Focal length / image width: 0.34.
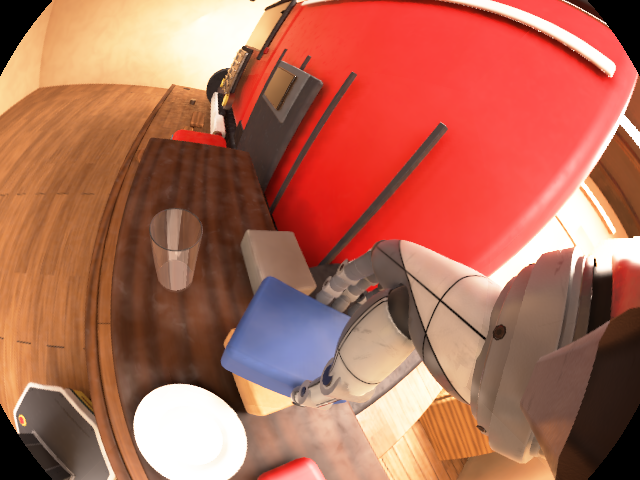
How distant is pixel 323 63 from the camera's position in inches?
24.68

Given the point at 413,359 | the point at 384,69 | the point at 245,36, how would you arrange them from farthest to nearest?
the point at 245,36 > the point at 413,359 > the point at 384,69

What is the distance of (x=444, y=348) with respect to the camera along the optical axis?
50 mm

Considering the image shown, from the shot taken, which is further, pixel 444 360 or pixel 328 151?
pixel 328 151

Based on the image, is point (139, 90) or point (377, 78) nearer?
point (377, 78)

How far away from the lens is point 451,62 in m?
0.292

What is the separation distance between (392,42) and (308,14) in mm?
837

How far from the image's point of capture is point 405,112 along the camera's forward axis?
400mm

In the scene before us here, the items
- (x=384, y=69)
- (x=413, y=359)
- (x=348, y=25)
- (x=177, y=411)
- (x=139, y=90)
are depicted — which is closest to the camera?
(x=177, y=411)

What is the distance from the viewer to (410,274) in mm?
82

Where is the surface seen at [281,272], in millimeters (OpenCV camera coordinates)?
(-67, 57, 373)

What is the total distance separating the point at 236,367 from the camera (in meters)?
0.142

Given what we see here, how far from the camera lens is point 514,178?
0.242m

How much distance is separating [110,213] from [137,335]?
965mm

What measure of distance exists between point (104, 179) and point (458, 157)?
2289 millimetres

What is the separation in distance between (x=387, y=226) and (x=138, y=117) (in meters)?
3.352

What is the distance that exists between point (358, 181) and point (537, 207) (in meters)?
0.399

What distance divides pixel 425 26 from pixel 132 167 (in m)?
1.577

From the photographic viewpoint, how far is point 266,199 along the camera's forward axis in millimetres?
909

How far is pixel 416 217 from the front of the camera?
39.5cm

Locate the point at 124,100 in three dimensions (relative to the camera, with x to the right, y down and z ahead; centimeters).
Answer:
(-308.4, -220.1, 188.6)

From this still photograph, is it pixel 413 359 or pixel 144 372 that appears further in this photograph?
pixel 413 359

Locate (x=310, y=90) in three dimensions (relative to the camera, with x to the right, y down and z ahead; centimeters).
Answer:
(-3.1, -49.4, 59.8)
